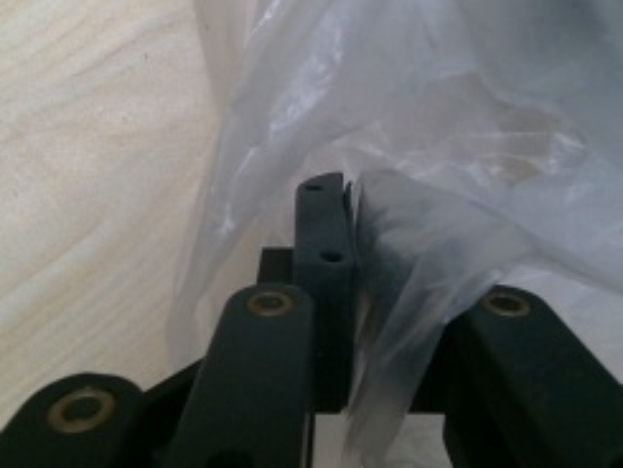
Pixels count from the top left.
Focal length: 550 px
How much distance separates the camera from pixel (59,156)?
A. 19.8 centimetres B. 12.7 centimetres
B. 12.7 centimetres
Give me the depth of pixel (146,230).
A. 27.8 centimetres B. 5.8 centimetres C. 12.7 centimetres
C. 12.7 centimetres
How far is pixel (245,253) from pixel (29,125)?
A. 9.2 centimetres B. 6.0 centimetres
B. 6.0 centimetres
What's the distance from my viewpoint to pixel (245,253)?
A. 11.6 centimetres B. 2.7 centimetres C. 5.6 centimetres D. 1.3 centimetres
A. 11.6 centimetres
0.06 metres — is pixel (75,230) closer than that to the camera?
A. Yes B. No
B. No
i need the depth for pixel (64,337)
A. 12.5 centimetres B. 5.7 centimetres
A. 12.5 centimetres
